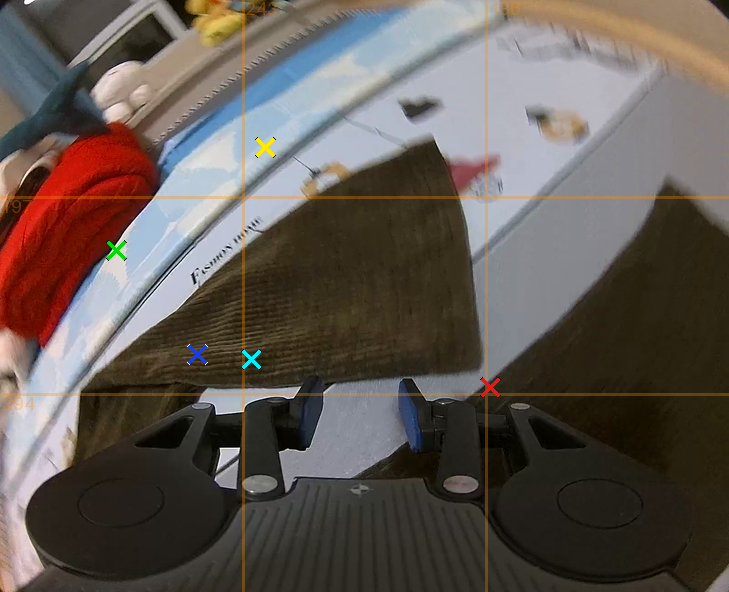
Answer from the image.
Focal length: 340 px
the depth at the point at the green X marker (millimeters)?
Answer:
598
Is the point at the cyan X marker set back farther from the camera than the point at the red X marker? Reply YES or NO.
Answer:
YES.
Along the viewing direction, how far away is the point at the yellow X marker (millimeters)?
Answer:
523
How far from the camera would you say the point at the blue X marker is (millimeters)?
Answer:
316
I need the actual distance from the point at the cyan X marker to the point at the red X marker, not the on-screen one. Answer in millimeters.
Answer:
198
